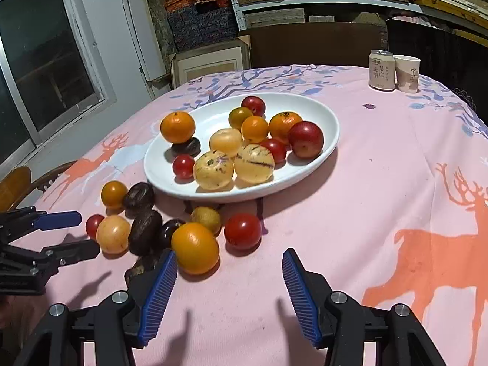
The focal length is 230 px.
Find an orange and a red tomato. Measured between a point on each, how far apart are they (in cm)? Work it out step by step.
Orange: pixel (195, 249), depth ≈ 16.3 cm
Red tomato: pixel (242, 231), depth ≈ 17.6 cm
Difference across the image ≈ 3.7 cm
Depth difference = 17.6 − 16.3 = 1.3 cm
Distance = √(difference across the image² + depth difference²) = √(3.7² + 1.3²) = 3.9 cm
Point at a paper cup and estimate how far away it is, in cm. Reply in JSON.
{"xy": [408, 73], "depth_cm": 33.9}
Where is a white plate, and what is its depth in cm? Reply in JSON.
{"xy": [237, 195], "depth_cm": 19.3}
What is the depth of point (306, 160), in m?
0.247
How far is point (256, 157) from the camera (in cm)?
21.5
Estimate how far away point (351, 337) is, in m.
0.054
